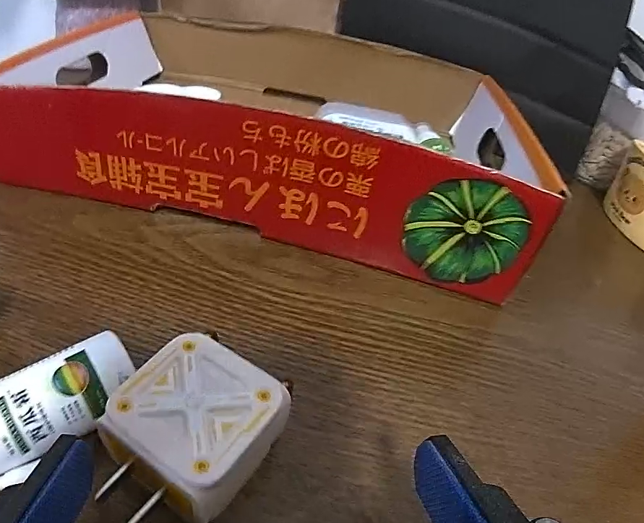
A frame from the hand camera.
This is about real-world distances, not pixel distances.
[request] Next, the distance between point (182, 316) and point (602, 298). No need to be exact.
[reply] 256 mm
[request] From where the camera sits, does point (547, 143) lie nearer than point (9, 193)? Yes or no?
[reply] no
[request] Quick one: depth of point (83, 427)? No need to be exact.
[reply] 111 mm
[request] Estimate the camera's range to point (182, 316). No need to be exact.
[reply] 173 mm
